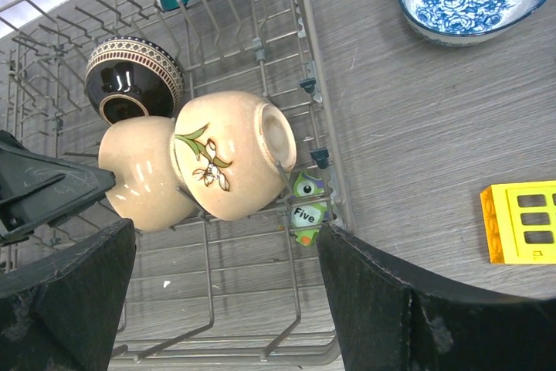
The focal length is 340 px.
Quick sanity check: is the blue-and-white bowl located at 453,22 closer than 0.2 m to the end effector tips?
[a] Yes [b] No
b

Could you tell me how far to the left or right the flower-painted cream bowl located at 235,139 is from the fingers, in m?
0.006 m right

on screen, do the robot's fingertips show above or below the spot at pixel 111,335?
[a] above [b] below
a

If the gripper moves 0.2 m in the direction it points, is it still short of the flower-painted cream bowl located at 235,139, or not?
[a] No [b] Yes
a

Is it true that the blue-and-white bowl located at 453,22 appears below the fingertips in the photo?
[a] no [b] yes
a

